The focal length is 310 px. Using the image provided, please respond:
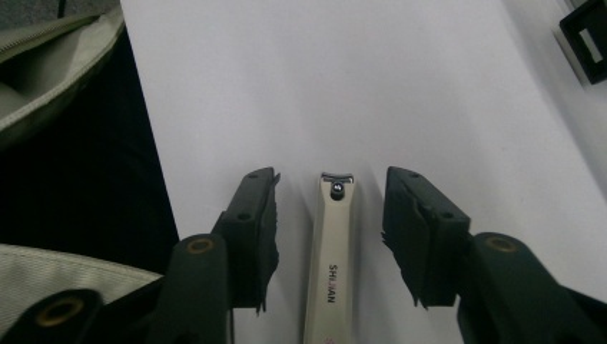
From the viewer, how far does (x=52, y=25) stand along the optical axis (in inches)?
8.71

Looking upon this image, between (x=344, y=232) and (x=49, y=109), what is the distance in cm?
16.2

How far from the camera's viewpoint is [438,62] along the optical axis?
0.120 meters

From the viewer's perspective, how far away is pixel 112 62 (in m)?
0.211

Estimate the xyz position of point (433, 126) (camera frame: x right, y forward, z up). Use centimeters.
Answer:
(4.8, 11.6, 1.7)

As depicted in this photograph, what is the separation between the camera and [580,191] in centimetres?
11.0

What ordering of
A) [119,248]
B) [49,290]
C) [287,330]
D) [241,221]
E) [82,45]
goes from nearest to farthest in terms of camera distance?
[241,221], [287,330], [49,290], [119,248], [82,45]

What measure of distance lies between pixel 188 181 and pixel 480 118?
0.365ft

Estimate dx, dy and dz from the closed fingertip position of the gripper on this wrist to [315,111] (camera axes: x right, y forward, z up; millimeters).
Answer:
(-4, 6, 30)

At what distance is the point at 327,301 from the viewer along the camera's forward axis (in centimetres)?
9.5

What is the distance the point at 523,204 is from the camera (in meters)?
0.110

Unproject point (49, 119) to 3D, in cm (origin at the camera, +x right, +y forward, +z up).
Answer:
(-13.4, 16.3, 2.7)

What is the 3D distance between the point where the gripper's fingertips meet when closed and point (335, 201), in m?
0.014

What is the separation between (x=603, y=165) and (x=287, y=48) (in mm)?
124

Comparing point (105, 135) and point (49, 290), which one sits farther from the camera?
point (105, 135)

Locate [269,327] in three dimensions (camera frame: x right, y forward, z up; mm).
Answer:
(-11, 106, -53)

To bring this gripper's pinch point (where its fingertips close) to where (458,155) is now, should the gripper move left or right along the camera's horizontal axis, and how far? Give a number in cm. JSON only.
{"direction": "right", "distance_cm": 4.8}

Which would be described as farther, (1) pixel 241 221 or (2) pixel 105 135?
(2) pixel 105 135

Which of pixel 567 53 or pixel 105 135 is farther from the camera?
pixel 105 135

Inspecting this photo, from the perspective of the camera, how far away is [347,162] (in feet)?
0.375

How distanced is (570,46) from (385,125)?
0.245 ft

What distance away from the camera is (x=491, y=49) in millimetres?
121

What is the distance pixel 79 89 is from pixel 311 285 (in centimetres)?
17.5

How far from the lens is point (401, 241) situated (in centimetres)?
8.1

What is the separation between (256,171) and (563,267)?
0.110m

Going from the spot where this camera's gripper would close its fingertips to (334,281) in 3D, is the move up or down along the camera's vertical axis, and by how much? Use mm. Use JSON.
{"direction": "down", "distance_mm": 27}

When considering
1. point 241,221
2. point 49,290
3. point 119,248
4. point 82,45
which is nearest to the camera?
point 241,221
